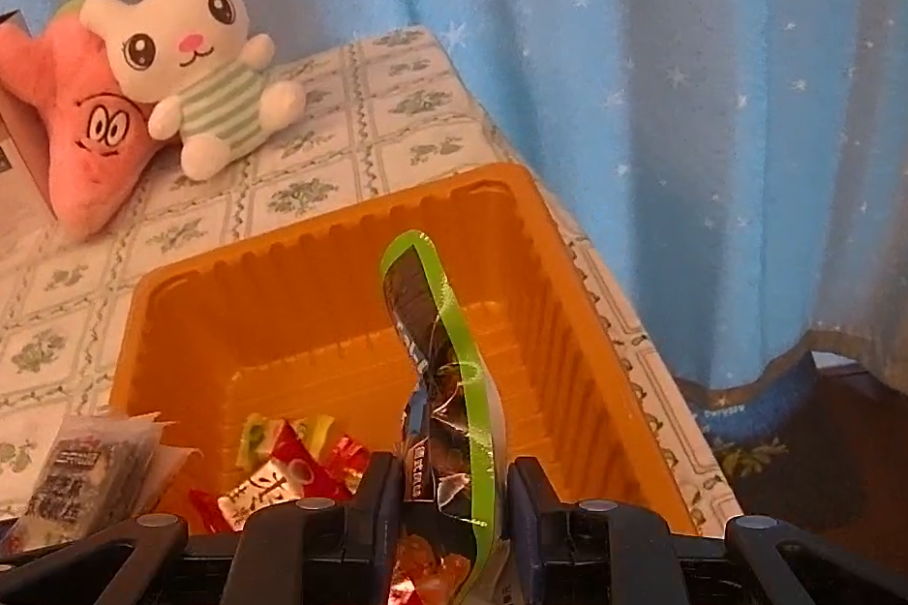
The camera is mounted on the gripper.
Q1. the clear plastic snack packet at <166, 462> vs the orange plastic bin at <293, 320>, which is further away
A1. The orange plastic bin.

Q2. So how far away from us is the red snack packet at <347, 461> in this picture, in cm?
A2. Around 30 cm.

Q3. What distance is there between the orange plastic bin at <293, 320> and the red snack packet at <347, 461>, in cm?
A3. Around 10 cm.

